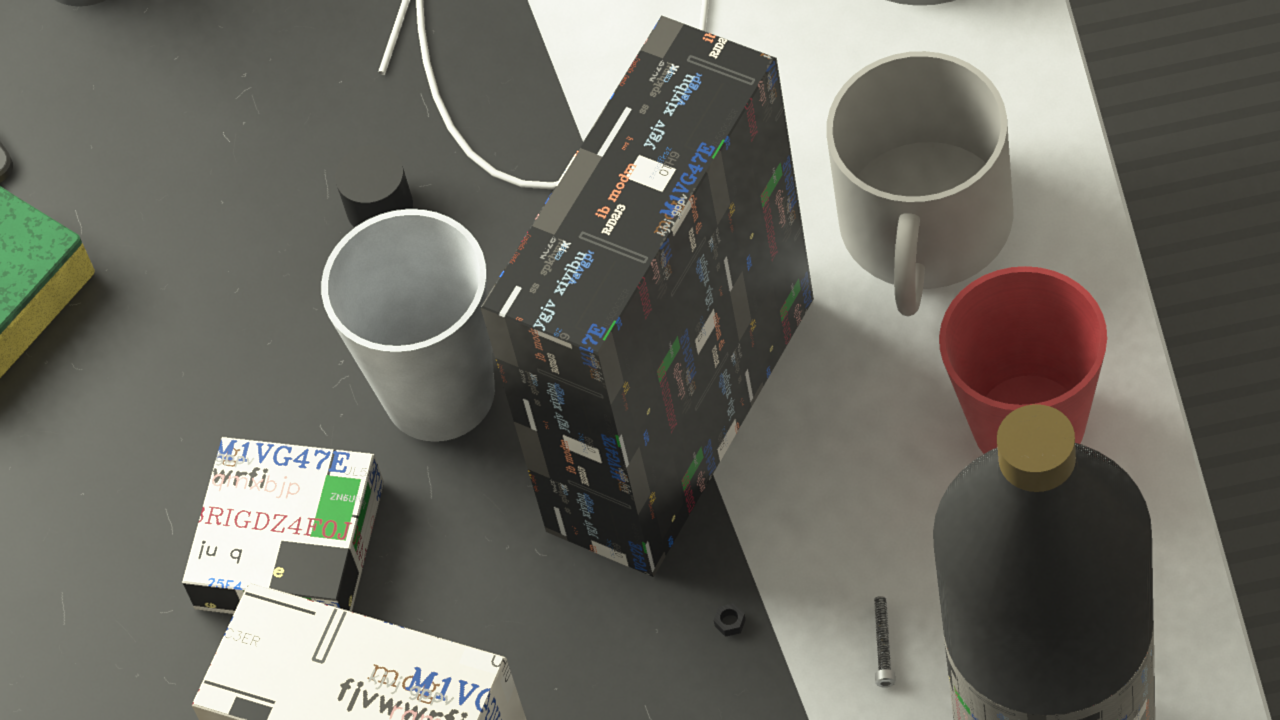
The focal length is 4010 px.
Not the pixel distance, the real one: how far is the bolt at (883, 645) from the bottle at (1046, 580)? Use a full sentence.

The segment joining the bolt at (883, 645) and the bottle at (1046, 580) has a length of 0.28 m.

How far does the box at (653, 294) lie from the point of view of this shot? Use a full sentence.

The box at (653, 294) appears at a camera distance of 1.75 m.

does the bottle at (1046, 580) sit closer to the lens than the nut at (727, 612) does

yes

